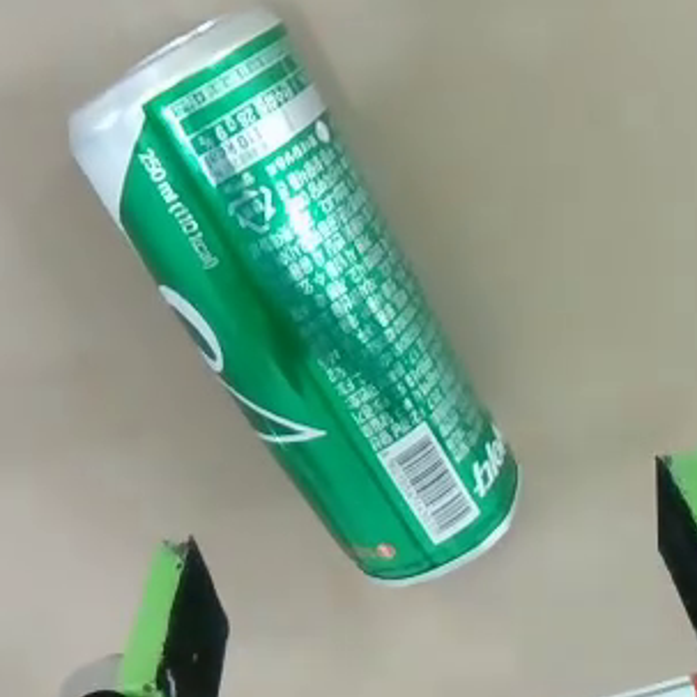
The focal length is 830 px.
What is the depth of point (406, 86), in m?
0.201
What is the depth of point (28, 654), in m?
0.270
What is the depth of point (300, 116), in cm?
16.5
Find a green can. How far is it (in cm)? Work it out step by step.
Location: (297, 311)
Endpoints: (206, 361), (403, 256)
Span in the image = √((403 - 206)² + (361 - 256)²) = 223 px
Actual span ≈ 4.9 cm
Depth = focal length · actual span / span in the image = 830 · 4.9 / 223 = 18.2 cm
